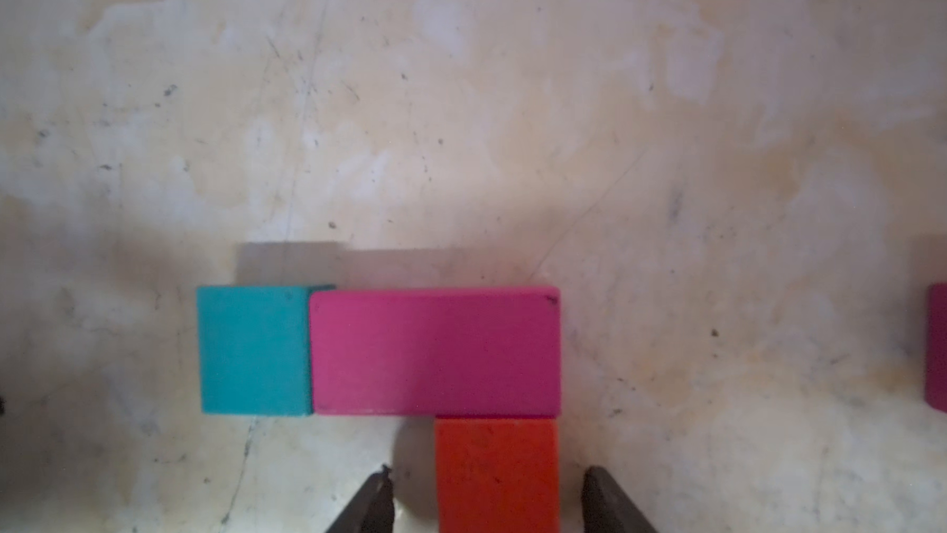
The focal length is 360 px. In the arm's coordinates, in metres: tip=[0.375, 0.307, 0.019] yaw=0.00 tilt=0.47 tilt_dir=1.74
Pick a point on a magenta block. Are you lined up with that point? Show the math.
Magenta block: pixel (436, 351)
Where the gripper would land: (483, 502)
Gap right in the image ~ -0.010 m
Gap up in the image ~ 0.039 m
Image right, in the arm's axes = (cos(yaw), sin(yaw)) = (cos(0.00), sin(0.00)) = (1.000, 0.000)
Image up, in the arm's axes = (-sin(yaw), cos(yaw)) = (0.000, 1.000)
Move = gap right * image right + gap up * image up = -0.010 * (1.000, 0.000) + 0.039 * (0.000, 1.000) = (-0.010, 0.039) m
New position = tip + move = (0.375, 0.307) + (-0.010, 0.039) = (0.365, 0.346) m
Length of the move = sqrt((-0.010)**2 + 0.039**2) = 0.040 m
Lined up (within 0.02 m)? 0.040 >= 0.02, so no
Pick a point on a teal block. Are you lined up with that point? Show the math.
Teal block: pixel (253, 349)
Where the gripper would land: (483, 502)
Gap right in the image ~ -0.055 m
Gap up in the image ~ 0.039 m
Image right, in the arm's axes = (cos(yaw), sin(yaw)) = (cos(0.00), sin(0.00)) = (1.000, 0.000)
Image up, in the arm's axes = (-sin(yaw), cos(yaw)) = (0.000, 1.000)
Move = gap right * image right + gap up * image up = -0.055 * (1.000, 0.000) + 0.039 * (0.000, 1.000) = (-0.055, 0.039) m
New position = tip + move = (0.375, 0.307) + (-0.055, 0.039) = (0.320, 0.346) m
Length of the move = sqrt((-0.055)**2 + 0.039**2) = 0.067 m
Lined up (within 0.02 m)? 0.067 >= 0.02, so no
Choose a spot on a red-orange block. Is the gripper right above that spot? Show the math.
Red-orange block: pixel (497, 507)
Where the gripper would land: (483, 502)
Gap right in the image ~ 0.004 m
Gap up in the image ~ 0.004 m
Image right, in the arm's axes = (cos(yaw), sin(yaw)) = (cos(0.00), sin(0.00)) = (1.000, 0.000)
Image up, in the arm's axes = (-sin(yaw), cos(yaw)) = (0.000, 1.000)
Move = gap right * image right + gap up * image up = 0.004 * (1.000, 0.000) + 0.004 * (0.000, 1.000) = (0.004, 0.004) m
New position = tip + move = (0.375, 0.307) + (0.004, 0.004) = (0.379, 0.311) m
Length of the move = sqrt(0.004**2 + 0.004**2) = 0.006 m
Lined up (within 0.02 m)? 0.006 < 0.02, so yes
